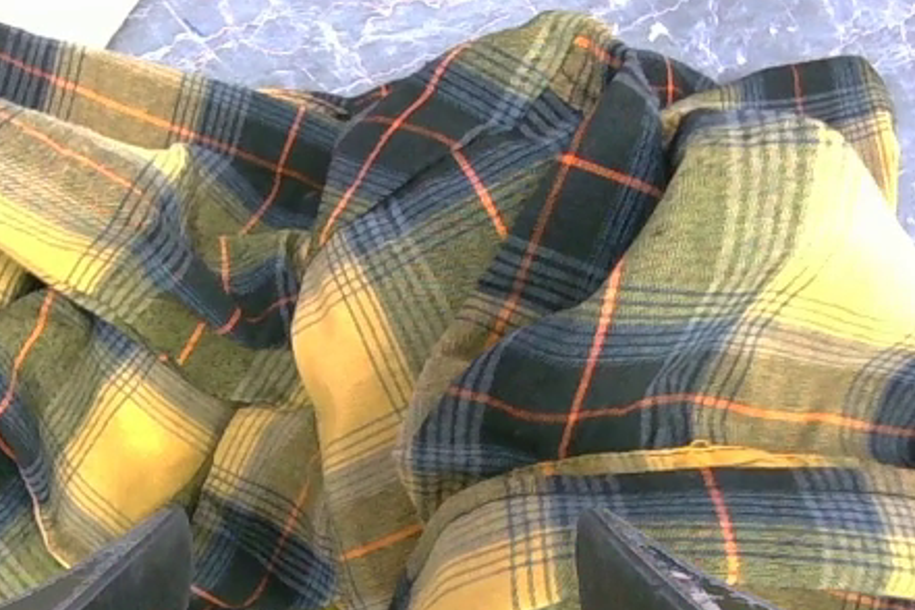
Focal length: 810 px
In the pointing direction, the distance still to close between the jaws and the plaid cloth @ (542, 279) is 3.0 inches.
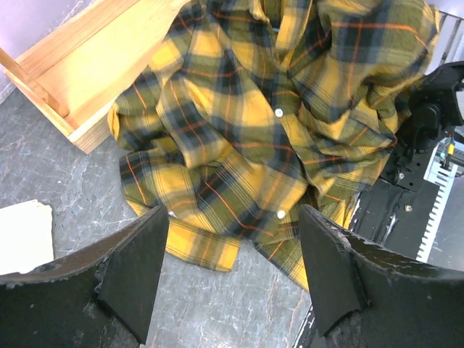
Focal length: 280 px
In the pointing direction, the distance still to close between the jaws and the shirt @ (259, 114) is 9.1 inches.
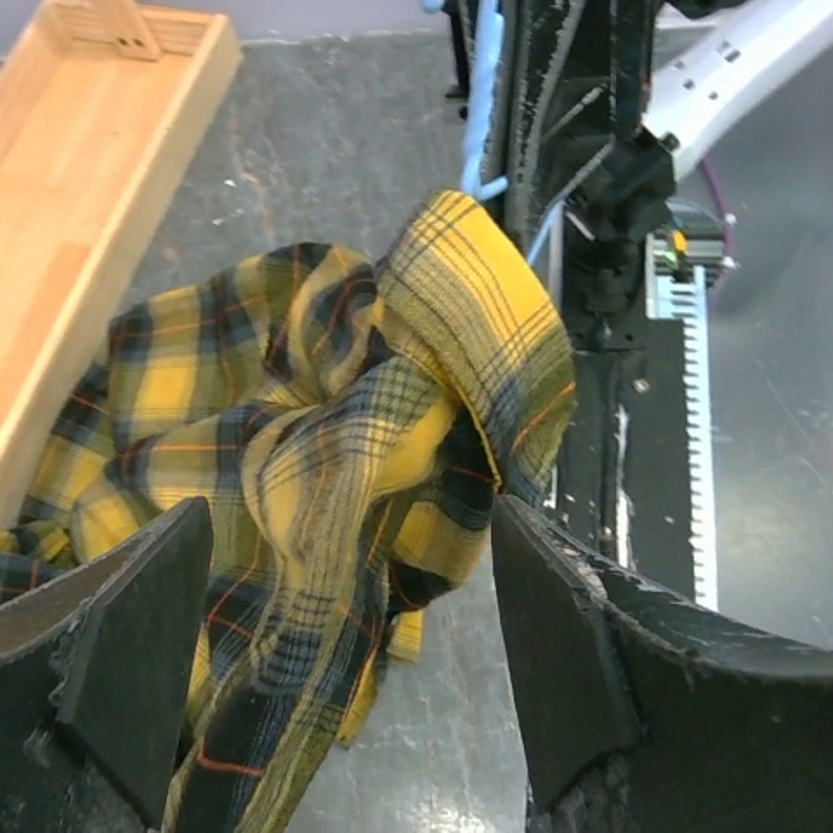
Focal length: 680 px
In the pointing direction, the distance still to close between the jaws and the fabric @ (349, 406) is 1.3 inches.
